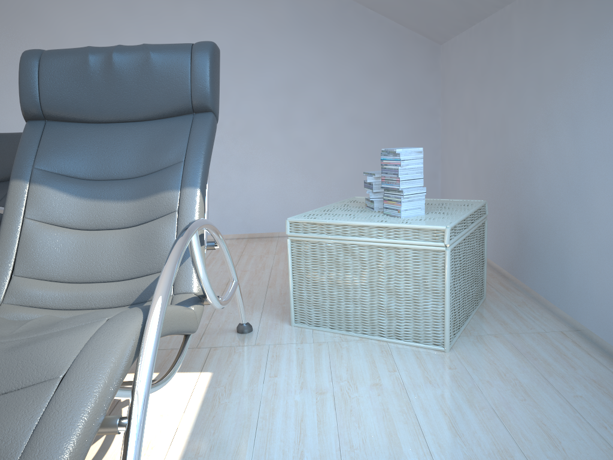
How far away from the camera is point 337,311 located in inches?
92.3

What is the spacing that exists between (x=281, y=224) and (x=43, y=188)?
110 inches

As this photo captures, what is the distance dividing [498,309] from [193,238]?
1.73 metres

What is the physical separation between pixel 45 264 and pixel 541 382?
67.6 inches

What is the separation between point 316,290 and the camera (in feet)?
7.83

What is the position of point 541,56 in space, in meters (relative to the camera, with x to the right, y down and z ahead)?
(1.10, -0.82, 2.49)

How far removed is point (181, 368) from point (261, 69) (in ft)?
9.41

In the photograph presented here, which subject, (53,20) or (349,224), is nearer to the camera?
(349,224)

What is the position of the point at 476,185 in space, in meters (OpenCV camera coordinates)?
(1.13, -0.30, 3.52)

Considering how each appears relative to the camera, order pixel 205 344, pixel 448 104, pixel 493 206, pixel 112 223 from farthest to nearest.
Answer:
pixel 448 104, pixel 493 206, pixel 205 344, pixel 112 223

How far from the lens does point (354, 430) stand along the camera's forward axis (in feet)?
5.27

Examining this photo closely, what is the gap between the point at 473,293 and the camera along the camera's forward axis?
2.49 metres

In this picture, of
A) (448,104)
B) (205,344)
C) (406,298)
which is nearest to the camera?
(406,298)

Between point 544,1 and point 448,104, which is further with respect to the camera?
point 448,104

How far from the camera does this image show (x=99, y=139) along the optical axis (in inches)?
77.3

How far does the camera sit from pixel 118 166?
1904mm

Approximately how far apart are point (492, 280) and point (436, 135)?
1.73 metres

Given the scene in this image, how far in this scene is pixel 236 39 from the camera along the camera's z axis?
13.9ft

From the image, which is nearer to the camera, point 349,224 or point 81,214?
point 81,214

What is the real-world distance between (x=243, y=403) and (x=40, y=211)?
0.94m

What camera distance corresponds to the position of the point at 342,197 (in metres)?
4.48

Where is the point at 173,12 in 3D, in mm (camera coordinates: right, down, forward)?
(-1052, -1715, 4194)

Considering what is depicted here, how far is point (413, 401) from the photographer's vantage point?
176cm
